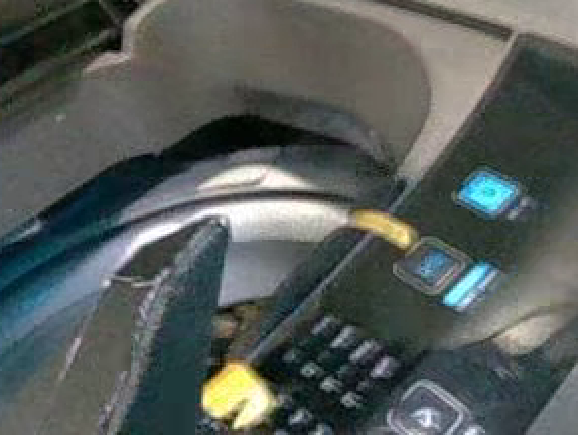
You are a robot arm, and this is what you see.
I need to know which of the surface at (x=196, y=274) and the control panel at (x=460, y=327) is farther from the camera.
the control panel at (x=460, y=327)

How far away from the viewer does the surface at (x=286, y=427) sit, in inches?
9.3 inches

